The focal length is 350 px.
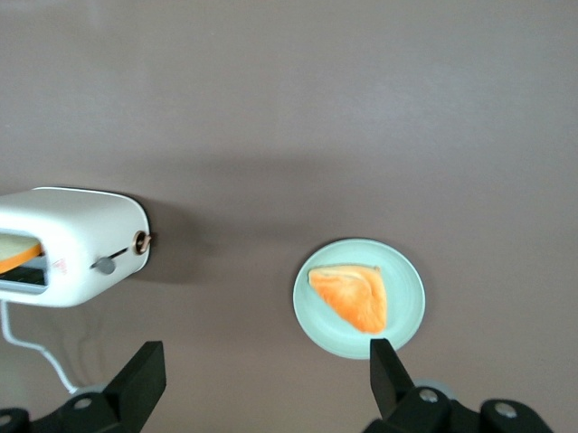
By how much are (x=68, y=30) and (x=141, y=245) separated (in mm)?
348

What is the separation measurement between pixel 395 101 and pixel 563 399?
53.3 centimetres

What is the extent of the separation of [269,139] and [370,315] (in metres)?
0.306

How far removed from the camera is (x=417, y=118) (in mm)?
483

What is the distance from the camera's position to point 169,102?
1.744 feet

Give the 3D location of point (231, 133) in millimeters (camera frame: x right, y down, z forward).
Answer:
(-87, -126, 527)

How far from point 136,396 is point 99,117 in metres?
0.553

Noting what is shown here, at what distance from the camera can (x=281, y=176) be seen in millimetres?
530

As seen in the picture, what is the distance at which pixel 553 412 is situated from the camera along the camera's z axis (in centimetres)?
54.7

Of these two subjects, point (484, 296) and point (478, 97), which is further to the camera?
point (484, 296)

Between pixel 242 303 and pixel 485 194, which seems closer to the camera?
pixel 485 194

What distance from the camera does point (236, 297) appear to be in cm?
58.8

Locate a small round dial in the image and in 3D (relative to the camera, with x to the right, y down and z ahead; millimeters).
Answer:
[141, 241], at (-230, 40, 545)

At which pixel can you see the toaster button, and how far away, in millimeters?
[105, 265], 445 millimeters

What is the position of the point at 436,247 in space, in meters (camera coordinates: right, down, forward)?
(0.221, 0.046, 0.518)

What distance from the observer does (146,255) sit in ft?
1.885

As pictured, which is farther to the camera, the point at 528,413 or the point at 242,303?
the point at 242,303

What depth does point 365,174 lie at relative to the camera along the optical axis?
1.674 ft

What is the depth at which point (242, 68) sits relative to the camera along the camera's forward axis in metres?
0.504
